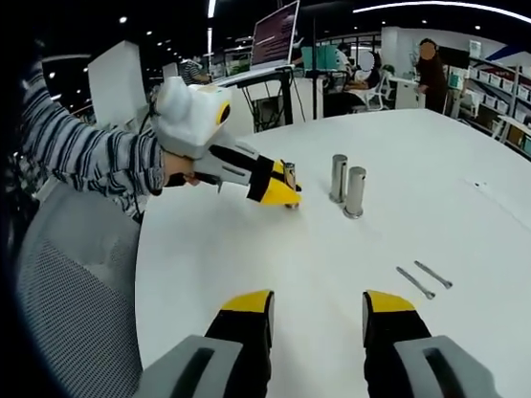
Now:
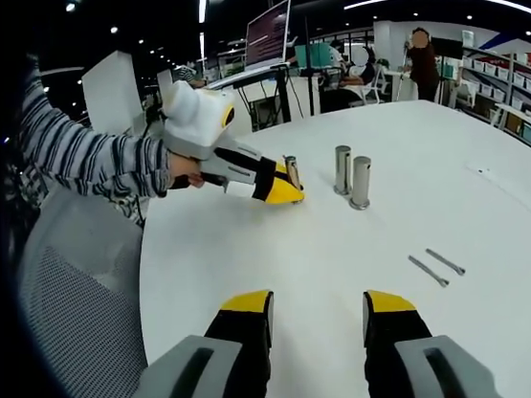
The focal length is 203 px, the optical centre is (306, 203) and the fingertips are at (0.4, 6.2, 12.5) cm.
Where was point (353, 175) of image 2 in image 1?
[348, 184]
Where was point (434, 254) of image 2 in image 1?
[423, 267]
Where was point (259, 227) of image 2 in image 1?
[254, 229]
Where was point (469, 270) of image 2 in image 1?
[457, 283]
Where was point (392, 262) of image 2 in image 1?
[383, 271]
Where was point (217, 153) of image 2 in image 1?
[212, 151]
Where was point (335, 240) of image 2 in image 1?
[327, 247]
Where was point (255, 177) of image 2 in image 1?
[250, 177]
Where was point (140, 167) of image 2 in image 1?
[133, 165]
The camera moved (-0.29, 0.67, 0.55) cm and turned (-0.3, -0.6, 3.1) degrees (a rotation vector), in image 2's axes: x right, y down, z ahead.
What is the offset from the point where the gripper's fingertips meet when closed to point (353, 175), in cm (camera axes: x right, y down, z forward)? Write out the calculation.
Same point in image 1: (348, 184)
Lens distortion: small
Corrected for the turn = (348, 184) rotated by (0.3, 0.6, -3.1) degrees = (349, 181)
Shift in y = 181 - 175 = 6 px, too small to triangulate
Estimated depth ≈ 23.2 cm
Right of the camera ≈ 5.5 cm
Down from the camera ≈ -3.3 cm
From the fingertips = (right, down, depth) - fingertips = (5.5, -3.3, 23.2) - (0.4, 6.2, 12.5) = (5.1, -9.5, 10.7) cm
Between the fingers? no
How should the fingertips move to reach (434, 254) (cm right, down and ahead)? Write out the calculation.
Same point in image 1: (423, 267)
Lens distortion: too large to triangulate
Estimated depth ≈ 18.2 cm
Right of the camera ≈ 13.8 cm
Down from the camera ≈ 5.5 cm
From the fingertips = (right, down, depth) - fingertips = (13.8, 5.5, 18.2) - (0.4, 6.2, 12.5) = (13.4, -0.7, 5.7) cm
Between the fingers? no
